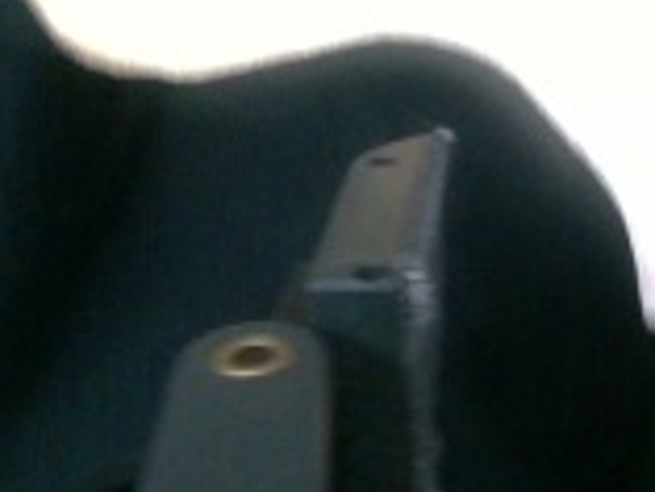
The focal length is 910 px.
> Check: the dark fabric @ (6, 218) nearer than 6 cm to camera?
No
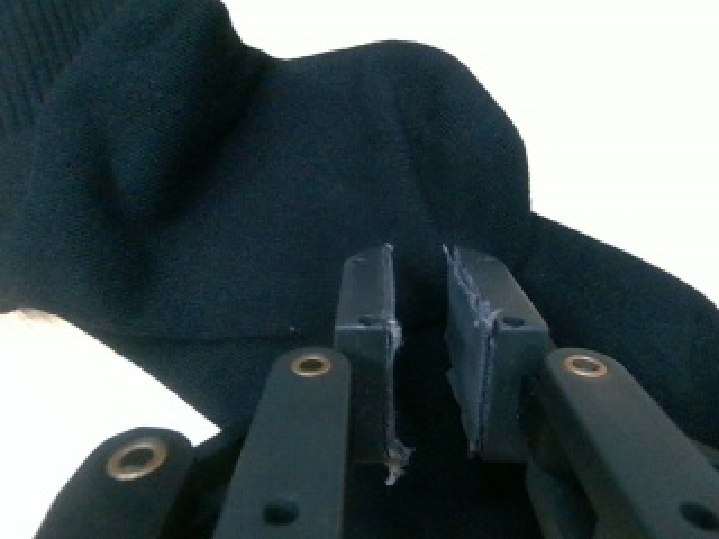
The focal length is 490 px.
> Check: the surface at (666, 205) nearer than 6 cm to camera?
No
